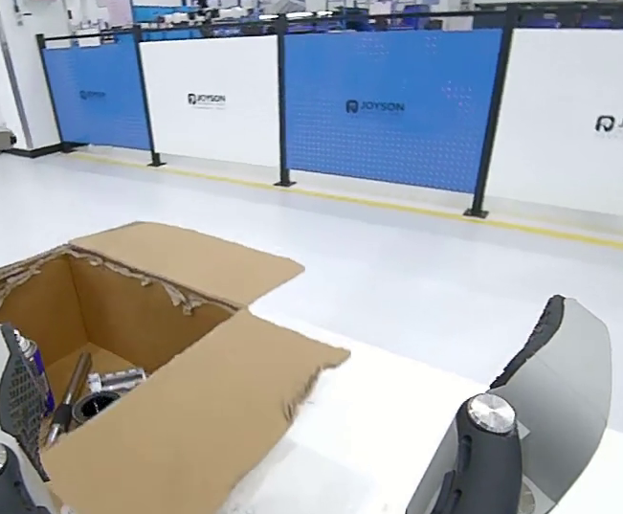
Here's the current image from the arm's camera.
range to pixel [196, 100]:
3.75 m.
the barrier panels at [392, 103] depth:
3.03 m.
sensor-to-pixel [127, 156] distance:
4.29 m.
farthest of pixel [7, 174] and pixel [437, 171]:
Pixel [7, 174].
